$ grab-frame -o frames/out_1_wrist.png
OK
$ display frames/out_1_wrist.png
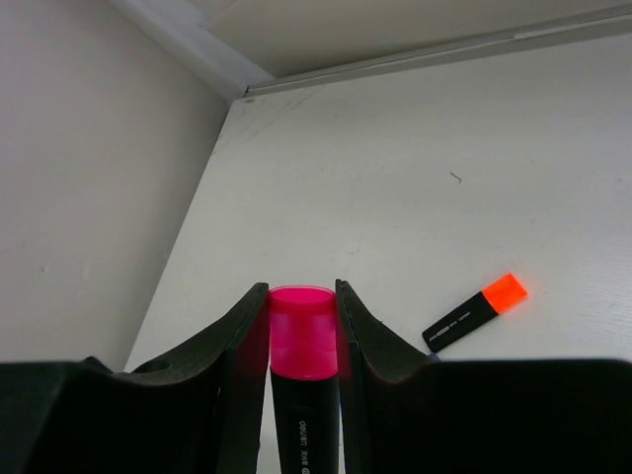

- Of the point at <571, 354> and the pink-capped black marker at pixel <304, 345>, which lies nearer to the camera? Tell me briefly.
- Pretty sure it's the pink-capped black marker at pixel <304, 345>.
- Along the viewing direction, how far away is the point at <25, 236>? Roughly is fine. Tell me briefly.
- Close to 60 cm.
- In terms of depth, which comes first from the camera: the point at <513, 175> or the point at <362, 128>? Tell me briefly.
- The point at <513, 175> is the nearer one.
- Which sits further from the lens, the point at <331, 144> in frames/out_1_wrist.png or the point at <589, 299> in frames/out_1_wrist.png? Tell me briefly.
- Looks like the point at <331, 144> in frames/out_1_wrist.png.
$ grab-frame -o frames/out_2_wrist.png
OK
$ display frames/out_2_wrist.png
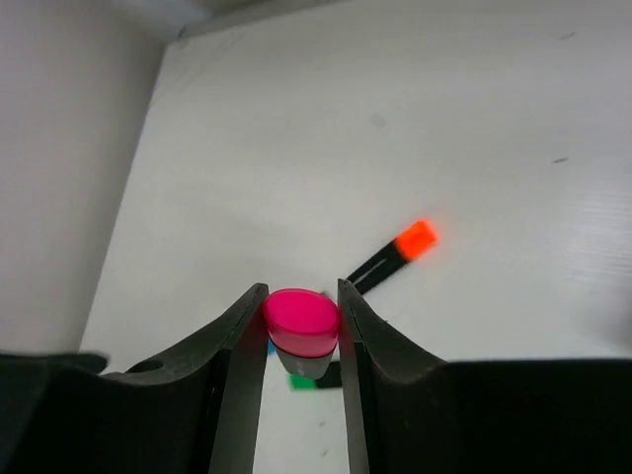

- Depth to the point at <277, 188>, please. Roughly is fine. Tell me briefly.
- About 49 cm.
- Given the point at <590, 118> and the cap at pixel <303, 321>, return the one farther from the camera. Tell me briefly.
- The point at <590, 118> is further away.
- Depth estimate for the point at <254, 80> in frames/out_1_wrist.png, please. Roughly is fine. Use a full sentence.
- The camera is 80 cm from the point at <254, 80> in frames/out_1_wrist.png.
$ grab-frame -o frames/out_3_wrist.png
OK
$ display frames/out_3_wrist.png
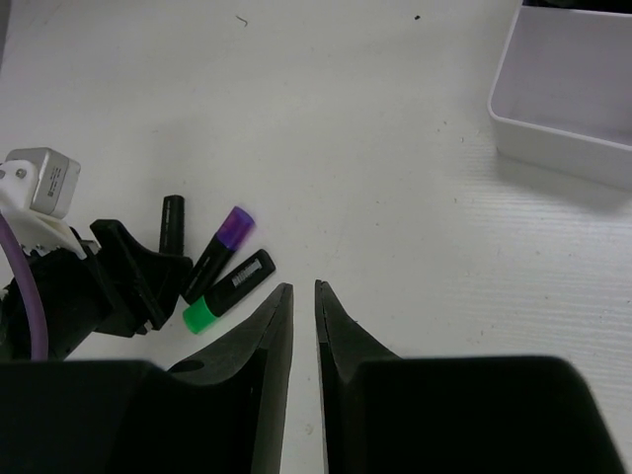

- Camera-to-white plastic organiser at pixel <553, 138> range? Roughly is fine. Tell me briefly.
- Estimated at 20 cm.
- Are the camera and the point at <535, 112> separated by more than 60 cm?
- no
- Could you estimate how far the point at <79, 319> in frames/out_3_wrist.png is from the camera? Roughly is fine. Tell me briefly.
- Somewhere near 27 cm.
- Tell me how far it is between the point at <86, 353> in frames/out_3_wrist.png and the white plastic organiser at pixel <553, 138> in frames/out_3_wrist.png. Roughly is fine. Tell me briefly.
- About 50 cm, straight-line.
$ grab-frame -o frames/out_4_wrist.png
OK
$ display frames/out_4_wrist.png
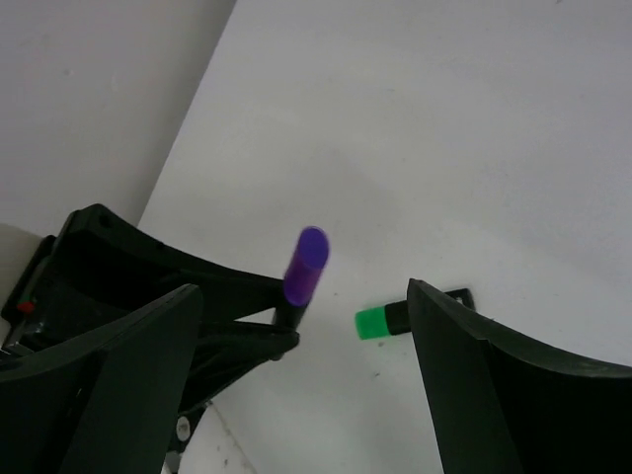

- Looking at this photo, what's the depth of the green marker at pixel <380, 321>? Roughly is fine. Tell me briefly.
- The green marker at pixel <380, 321> sits about 34 cm away.
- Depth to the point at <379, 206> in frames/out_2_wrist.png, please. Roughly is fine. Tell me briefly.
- Around 40 cm.
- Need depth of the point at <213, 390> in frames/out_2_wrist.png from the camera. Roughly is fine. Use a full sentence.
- The camera is 6 cm from the point at <213, 390> in frames/out_2_wrist.png.
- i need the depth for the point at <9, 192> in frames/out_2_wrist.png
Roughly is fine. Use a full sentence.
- The camera is 63 cm from the point at <9, 192> in frames/out_2_wrist.png.
